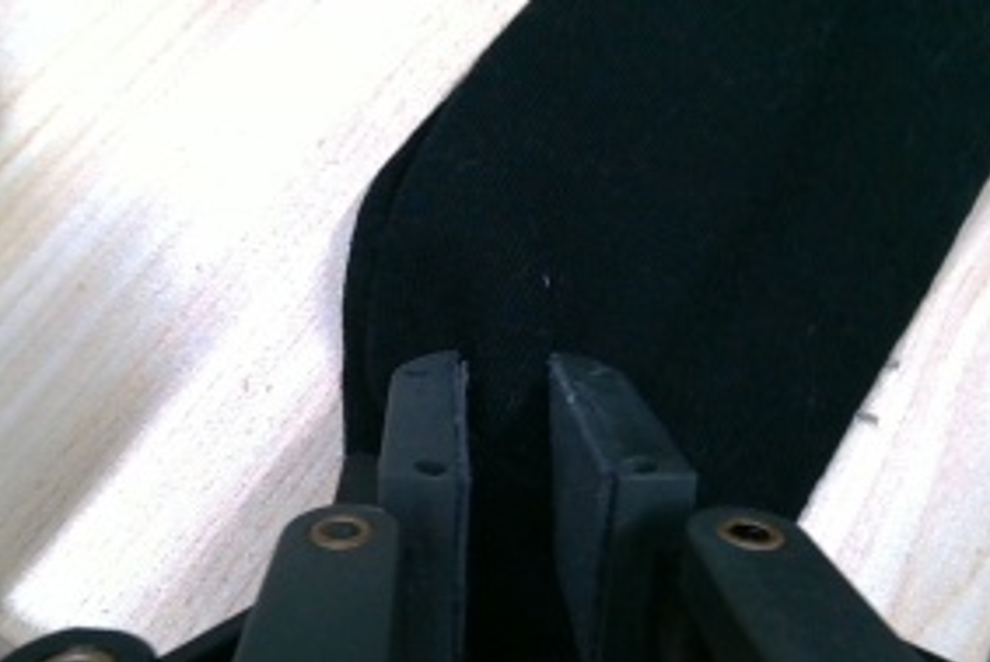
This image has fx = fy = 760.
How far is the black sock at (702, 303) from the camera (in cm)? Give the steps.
Actual size ≈ 8.0 cm
Edge pixels: (422, 126), (858, 401)
Size in the image = sqrt((858 - 422)^2 + (401 - 126)^2) = 515 px
Depth = focal length * actual size / size in the image = 760 * 8.0 / 515 = 11.8 cm
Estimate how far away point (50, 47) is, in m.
0.12
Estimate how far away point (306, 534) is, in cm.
6.7
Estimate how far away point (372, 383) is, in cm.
10.7
